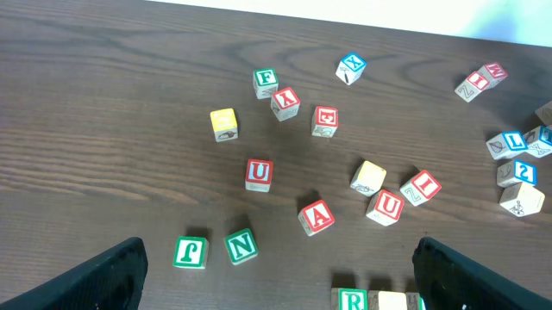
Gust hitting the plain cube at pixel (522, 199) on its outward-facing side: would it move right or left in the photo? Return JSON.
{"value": "left"}
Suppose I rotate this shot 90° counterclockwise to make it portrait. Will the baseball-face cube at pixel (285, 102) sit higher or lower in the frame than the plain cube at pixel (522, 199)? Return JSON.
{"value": "lower"}
